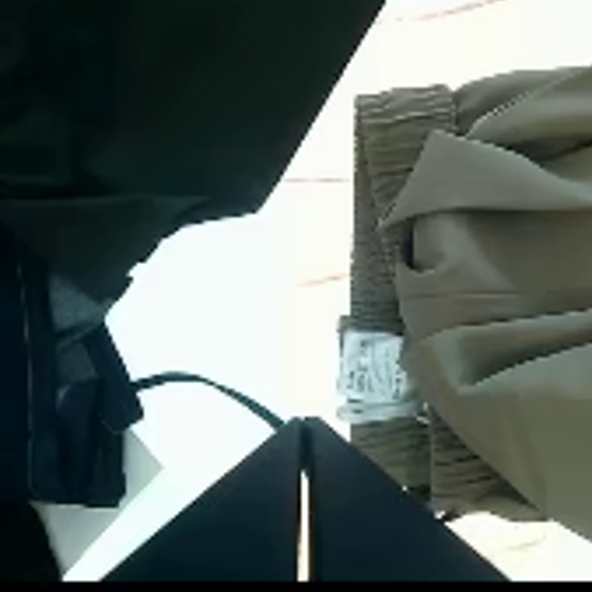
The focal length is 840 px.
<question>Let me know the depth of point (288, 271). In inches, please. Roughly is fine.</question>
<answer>19 inches.</answer>
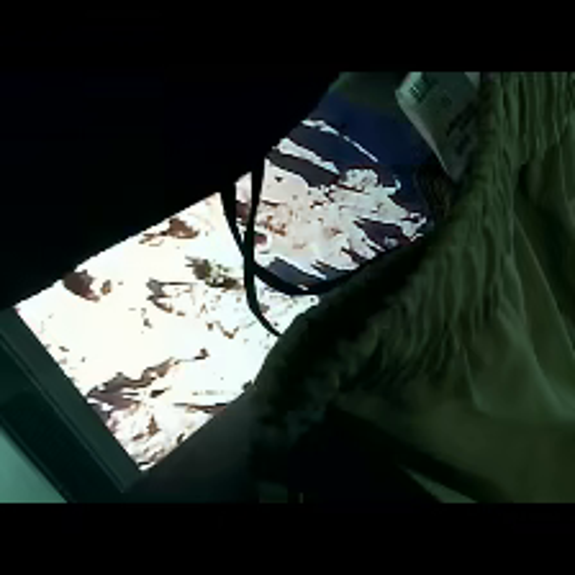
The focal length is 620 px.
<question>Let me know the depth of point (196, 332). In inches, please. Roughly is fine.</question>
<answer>11 inches.</answer>
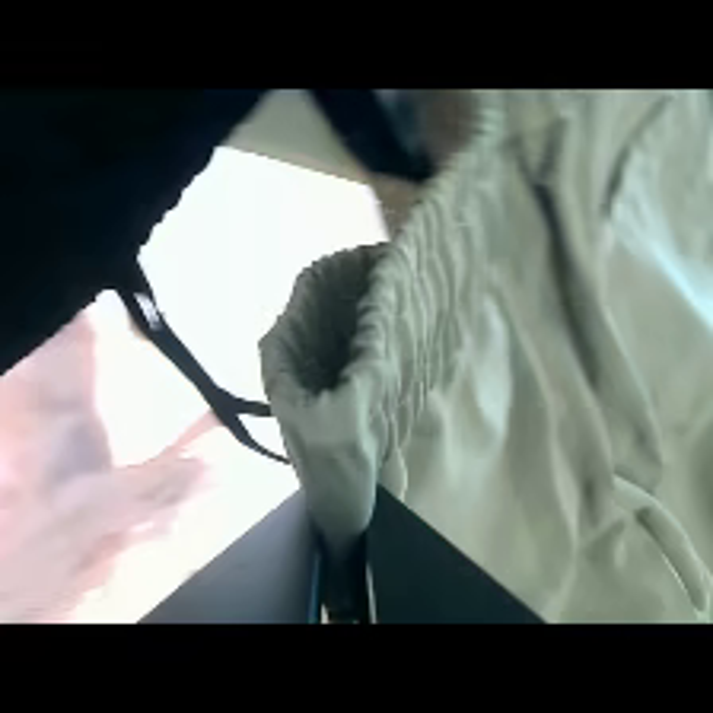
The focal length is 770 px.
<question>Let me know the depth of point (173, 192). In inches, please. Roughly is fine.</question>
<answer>9 inches.</answer>
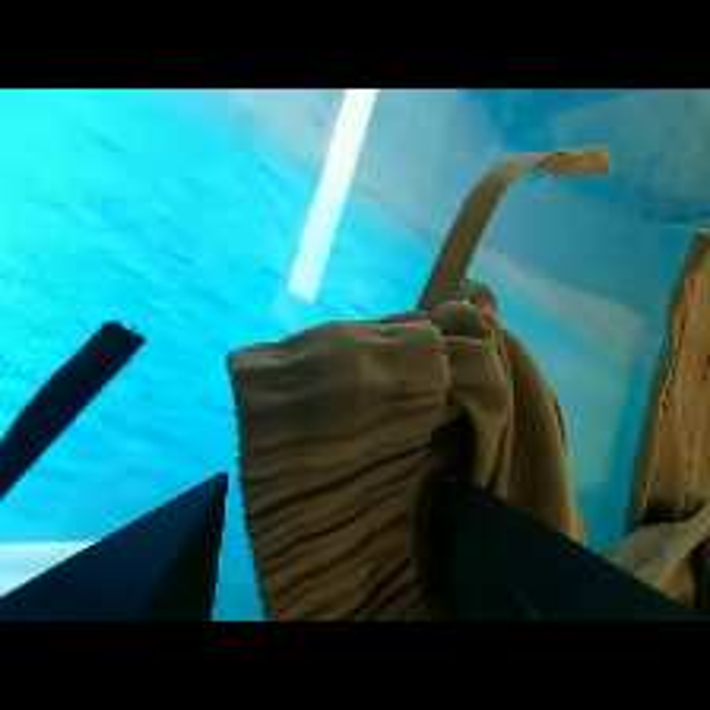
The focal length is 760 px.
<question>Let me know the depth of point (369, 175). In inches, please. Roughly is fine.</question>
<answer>9 inches.</answer>
